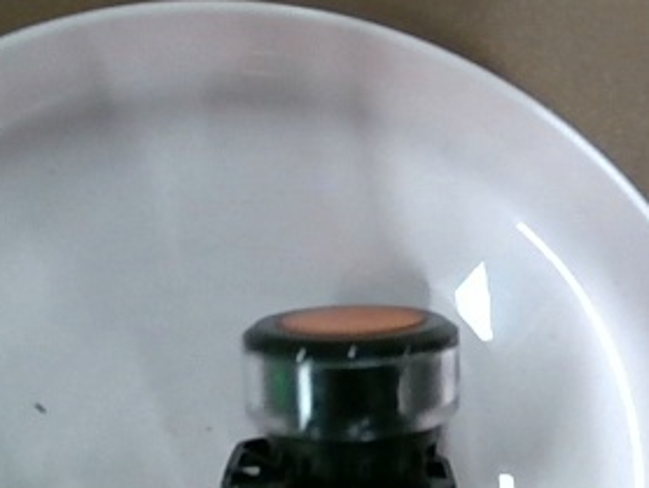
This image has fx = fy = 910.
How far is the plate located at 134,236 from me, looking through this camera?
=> 6.5 inches.
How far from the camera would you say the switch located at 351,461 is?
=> 5.4 inches.
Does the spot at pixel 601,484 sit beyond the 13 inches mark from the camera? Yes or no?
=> No.
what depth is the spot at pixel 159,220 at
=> 6.4 inches.
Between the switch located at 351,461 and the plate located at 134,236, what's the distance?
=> 2.2 inches.
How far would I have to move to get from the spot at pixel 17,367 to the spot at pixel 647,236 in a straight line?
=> 4.5 inches.
